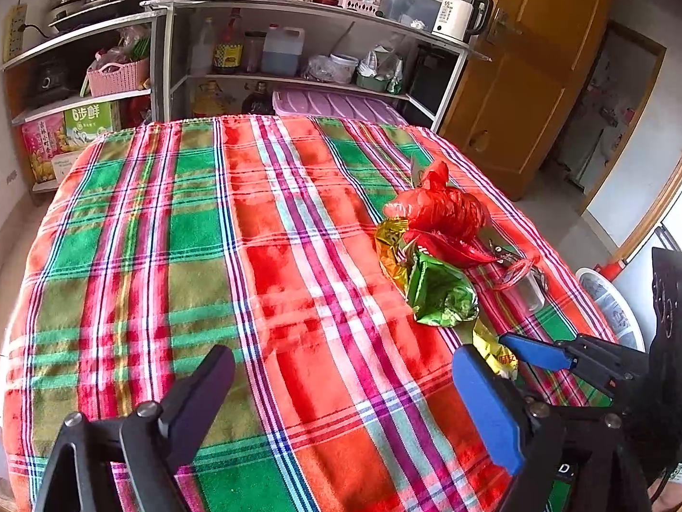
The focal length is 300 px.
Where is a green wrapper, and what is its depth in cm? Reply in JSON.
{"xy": [440, 296], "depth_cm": 18.7}
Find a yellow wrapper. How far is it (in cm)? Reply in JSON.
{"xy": [496, 354], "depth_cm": 16.2}
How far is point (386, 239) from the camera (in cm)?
18.0
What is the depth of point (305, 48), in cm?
102.9
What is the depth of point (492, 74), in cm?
95.5
